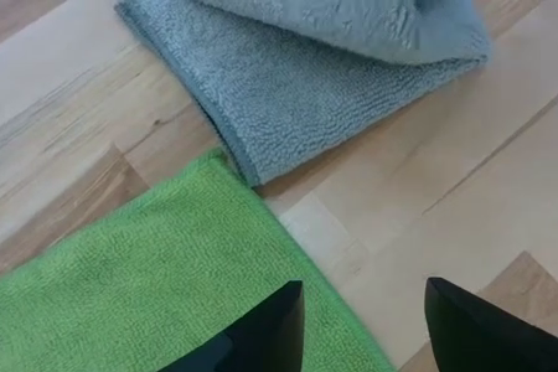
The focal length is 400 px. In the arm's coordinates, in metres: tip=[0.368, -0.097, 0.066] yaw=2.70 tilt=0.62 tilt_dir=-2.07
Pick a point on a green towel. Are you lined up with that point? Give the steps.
Green towel: pixel (112, 305)
Where the gripper would land if lowered straight down: (343, 312)
Gap right in the picture ≈ -0.104 m
Gap up in the picture ≈ 0.004 m
Picture right, in the arm's axes = (cos(yaw), sin(yaw)) = (cos(2.70), sin(2.70)) = (-0.904, 0.427)
Picture up, in the arm's axes = (-sin(yaw), cos(yaw)) = (-0.427, -0.904)
Move = gap right × picture right + gap up × picture up = -0.104 × (-0.904, 0.427) + 0.004 × (-0.427, -0.904) = (0.092, -0.048) m
Goal = tip + move = (0.368, -0.097) + (0.092, -0.048) = (0.460, -0.145) m
Length of the move = √(0.092² + (-0.048)²) = 0.104 m
Lined up (within 0.02 m)? 0.104 ≥ 0.02, so no
